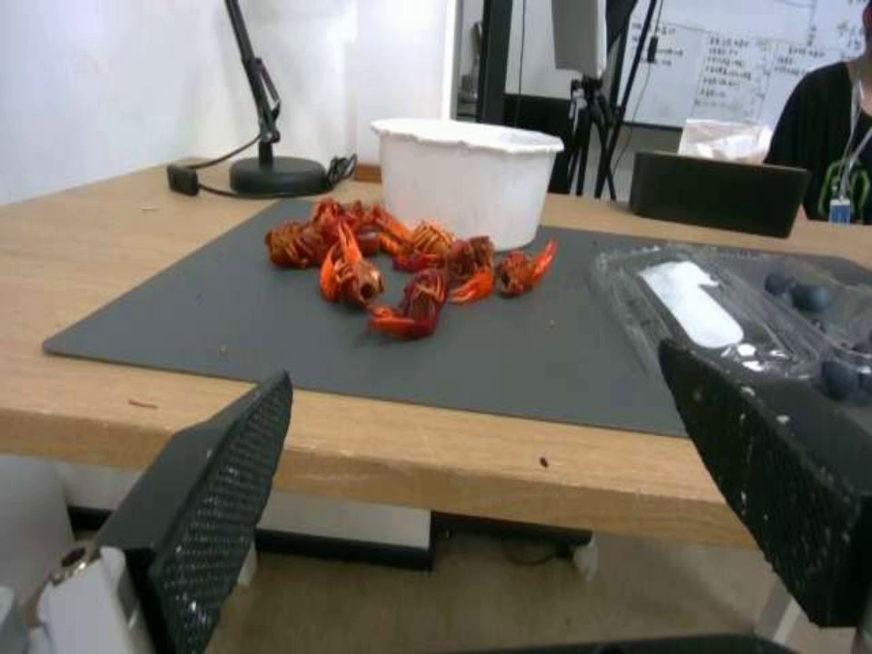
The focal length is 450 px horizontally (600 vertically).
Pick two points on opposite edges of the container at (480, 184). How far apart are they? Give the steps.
True size ~ 18.2 cm
Edges: (382, 169), (545, 195)
Size in pixels = sqrt((545 - 382)**2 + (195 - 169)**2) = 165 px
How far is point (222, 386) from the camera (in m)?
0.260
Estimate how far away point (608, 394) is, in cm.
27.9
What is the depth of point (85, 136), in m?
0.823
